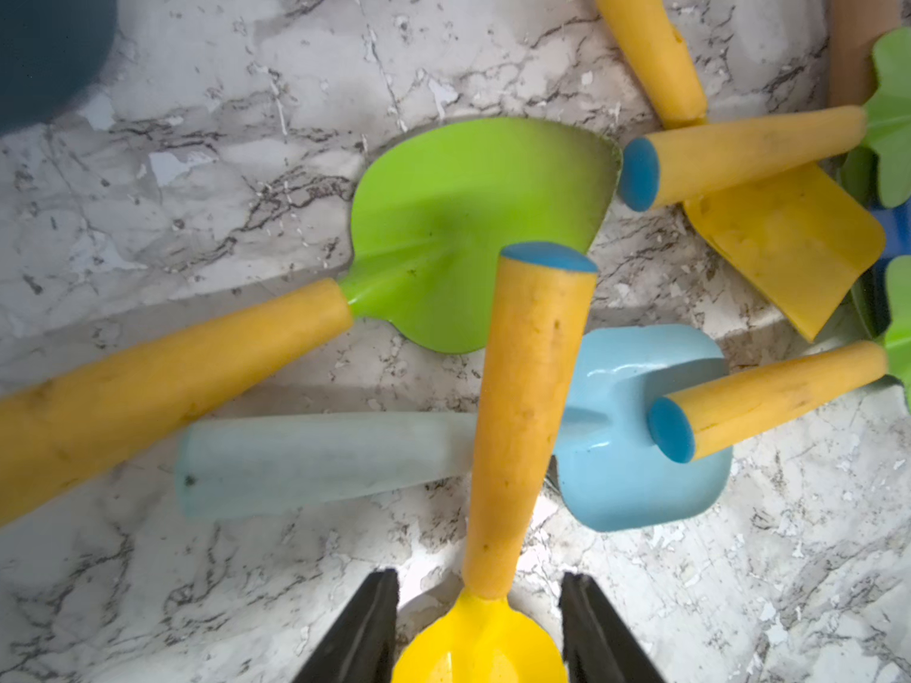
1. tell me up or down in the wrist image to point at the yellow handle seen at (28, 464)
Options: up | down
up
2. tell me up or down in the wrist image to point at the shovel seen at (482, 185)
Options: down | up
up
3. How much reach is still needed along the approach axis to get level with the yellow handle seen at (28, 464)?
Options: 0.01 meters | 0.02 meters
0.01 meters
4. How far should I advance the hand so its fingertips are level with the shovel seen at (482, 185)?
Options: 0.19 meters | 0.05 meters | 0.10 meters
0.10 meters
